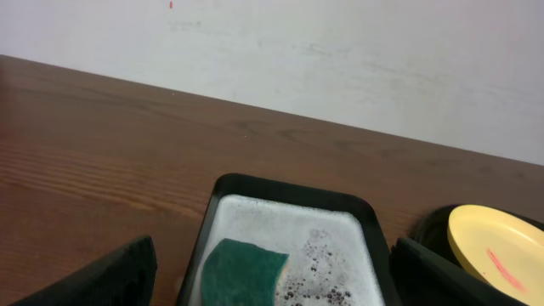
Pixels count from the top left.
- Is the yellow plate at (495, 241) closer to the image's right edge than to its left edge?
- yes
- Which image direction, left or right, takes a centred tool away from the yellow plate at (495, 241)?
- left
